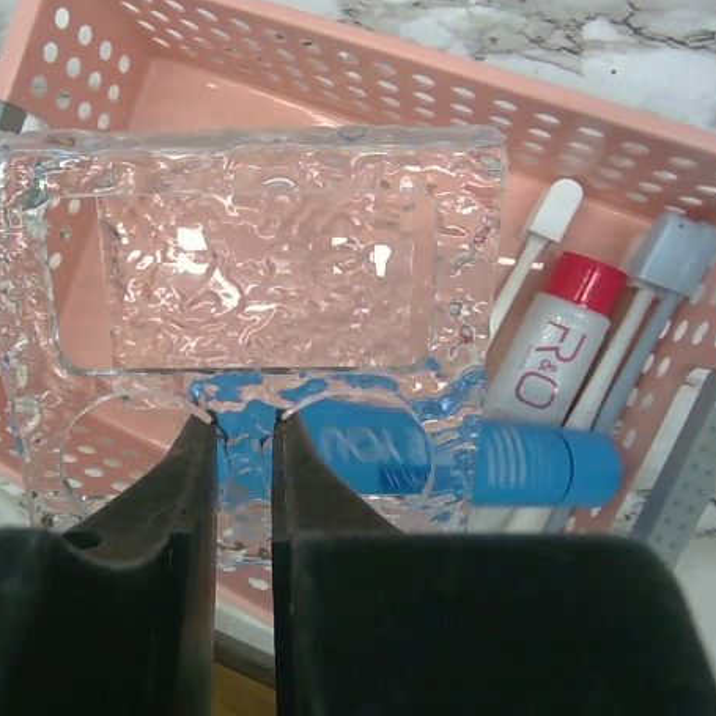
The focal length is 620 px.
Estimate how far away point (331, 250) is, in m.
0.121
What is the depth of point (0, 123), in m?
0.250
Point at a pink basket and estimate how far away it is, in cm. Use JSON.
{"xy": [118, 46], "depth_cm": 28.6}
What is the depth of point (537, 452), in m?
0.230
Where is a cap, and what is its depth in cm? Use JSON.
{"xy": [586, 282], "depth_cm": 24.1}
